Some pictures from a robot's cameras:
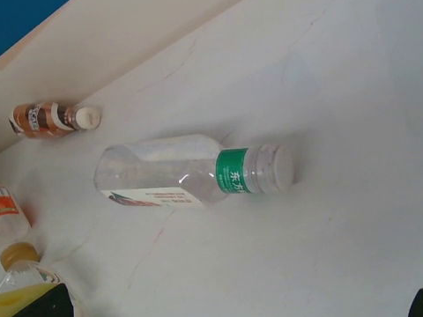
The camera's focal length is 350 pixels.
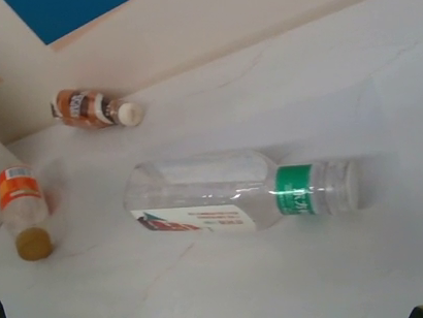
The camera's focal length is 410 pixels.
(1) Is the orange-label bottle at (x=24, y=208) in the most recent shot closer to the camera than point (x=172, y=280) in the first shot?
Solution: No
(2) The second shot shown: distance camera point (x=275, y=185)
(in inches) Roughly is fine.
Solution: 13
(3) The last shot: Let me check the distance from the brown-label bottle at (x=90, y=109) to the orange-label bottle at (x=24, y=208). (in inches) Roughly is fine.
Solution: 7
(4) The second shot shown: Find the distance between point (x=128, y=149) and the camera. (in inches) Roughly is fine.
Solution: 22
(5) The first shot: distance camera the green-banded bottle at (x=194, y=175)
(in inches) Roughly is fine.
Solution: 12
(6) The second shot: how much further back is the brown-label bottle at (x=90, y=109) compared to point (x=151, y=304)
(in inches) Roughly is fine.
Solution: 9
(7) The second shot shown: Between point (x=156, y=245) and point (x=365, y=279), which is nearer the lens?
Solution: point (x=365, y=279)
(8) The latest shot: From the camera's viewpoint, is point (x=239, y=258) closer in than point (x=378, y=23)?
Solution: Yes
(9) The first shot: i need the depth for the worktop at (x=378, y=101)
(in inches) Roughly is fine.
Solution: 12
